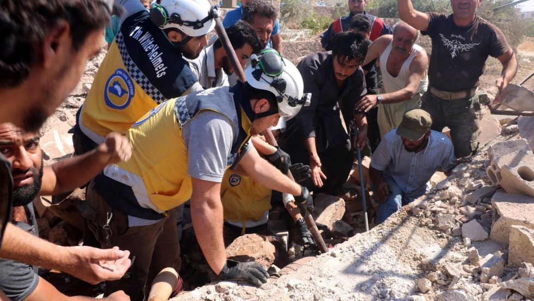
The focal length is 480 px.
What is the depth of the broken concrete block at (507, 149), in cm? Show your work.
Opposite edges: (487, 153), (530, 145)
True size ~ 32.2 cm
Size in pixels = sqrt((530 - 487)**2 + (153 - 145)**2) = 44 px
Depth = focal length * true size / size in pixels = 480 * 32.2 / 44 = 351.3 cm
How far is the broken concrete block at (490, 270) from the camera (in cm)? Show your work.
Opposite edges: (487, 255), (486, 282)
True size ~ 15.8 cm
Size in pixels = sqrt((487 - 486)**2 + (282 - 255)**2) = 27 px
Depth = focal length * true size / size in pixels = 480 * 15.8 / 27 = 280.9 cm
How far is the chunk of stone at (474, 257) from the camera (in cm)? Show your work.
Opposite edges: (472, 247), (474, 265)
True size ~ 11.4 cm
Size in pixels = sqrt((474 - 472)**2 + (265 - 247)**2) = 18 px
Depth = focal length * true size / size in pixels = 480 * 11.4 / 18 = 304.0 cm
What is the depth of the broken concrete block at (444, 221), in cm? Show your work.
Opposite edges: (436, 222), (454, 222)
True size ~ 13.2 cm
Size in pixels = 454 - 436 = 18 px
Depth = focal length * true size / size in pixels = 480 * 13.2 / 18 = 352.0 cm
